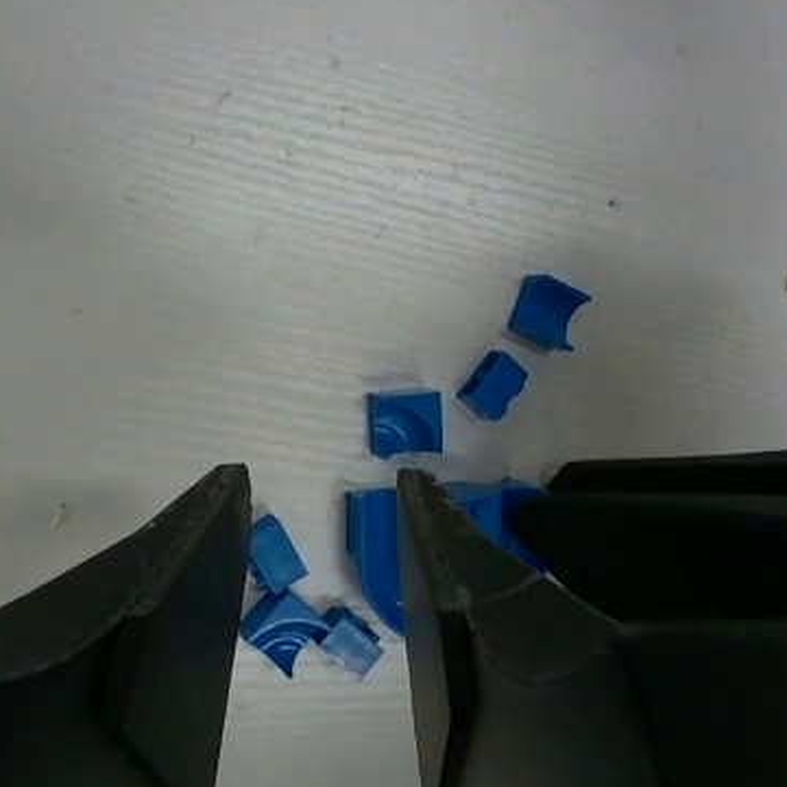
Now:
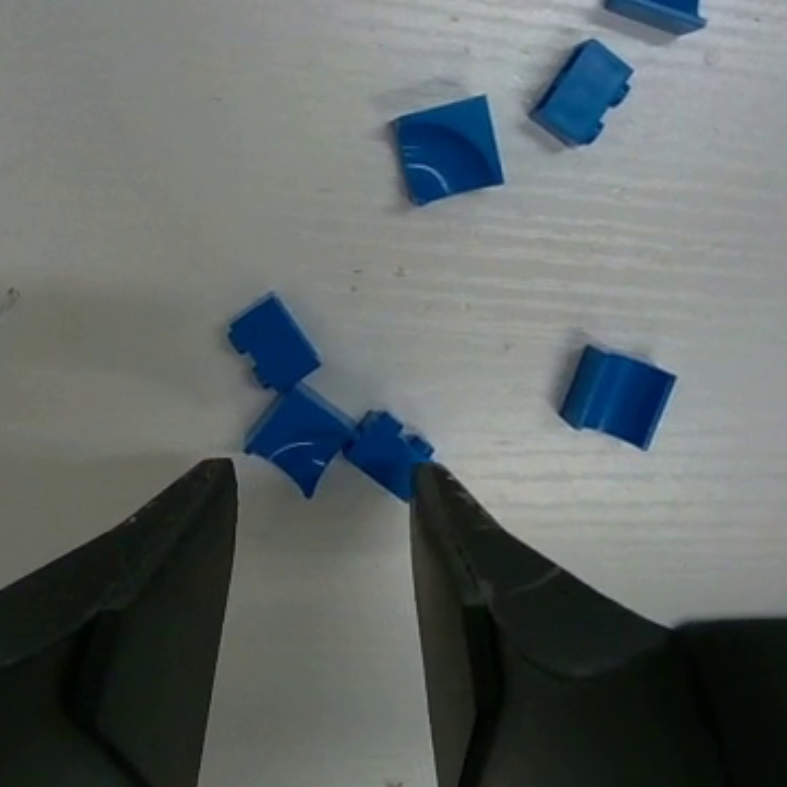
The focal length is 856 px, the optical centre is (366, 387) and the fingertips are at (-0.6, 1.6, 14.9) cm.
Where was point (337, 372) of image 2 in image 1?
[316, 581]
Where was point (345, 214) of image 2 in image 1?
[327, 457]
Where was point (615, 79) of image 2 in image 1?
[516, 379]
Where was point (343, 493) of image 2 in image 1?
[316, 674]
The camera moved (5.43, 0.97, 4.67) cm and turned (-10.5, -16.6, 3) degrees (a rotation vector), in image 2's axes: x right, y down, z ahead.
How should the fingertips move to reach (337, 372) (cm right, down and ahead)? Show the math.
Match in image 1: (316, 581)
Lens distortion: small
Corrected for the turn = (316, 581) rotated by (10.5, 16.6, -3) degrees = (573, 419)
Disparity in x = 573 - 337 = 236 px
Pixels from centre = 573 - 366 = 207 px
Depth = (focal length · move right - pixels from centre · move ahead) / disparity = (856 · 5.43 - 207 · 4.67) / 236 = (4648.08 - 966.69) / 236 = 3681.39 / 236 = 15.6 cm
Right of the camera = (x - centre x) · depth / focal length = (337 - 366) · 15.6 / 856 = -0.5 cm
Down from the camera = (y - centre y) · depth / focal length = (372 - 387) · 15.6 / 856 = -0.3 cm
Offset = (right, down, depth) - fingertips = (-0.5, -0.3, 15.6) - (-0.6, 1.6, 14.9) = (0.1, -1.9, 0.7) cm
Between the fingers? no
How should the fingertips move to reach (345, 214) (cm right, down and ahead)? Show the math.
Match in image 1: (327, 457)
Lens distortion: small
Corrected for the turn = (327, 457) rotated by (10.5, 16.6, -3) degrees = (580, 294)
Disparity in x = 580 - 345 = 235 px
Pixels from centre = 580 - 366 = 214 px
Depth = (focal length · move right - pixels from centre · move ahead) / disparity = (856 · 5.43 - 214 · 4.67) / 235 = (4648.08 - 999.38) / 235 = 3648.7 / 235 = 15.5 cm
Right of the camera = (x - centre x) · depth / focal length = (345 - 366) · 15.5 / 856 = -0.4 cm
Down from the camera = (y - centre y) · depth / focal length = (214 - 387) · 15.5 / 856 = -3.1 cm
Offset = (right, down, depth) - fingertips = (-0.4, -3.1, 15.5) - (-0.6, 1.6, 14.9) = (0.2, -4.7, 0.6) cm
Between the fingers? no
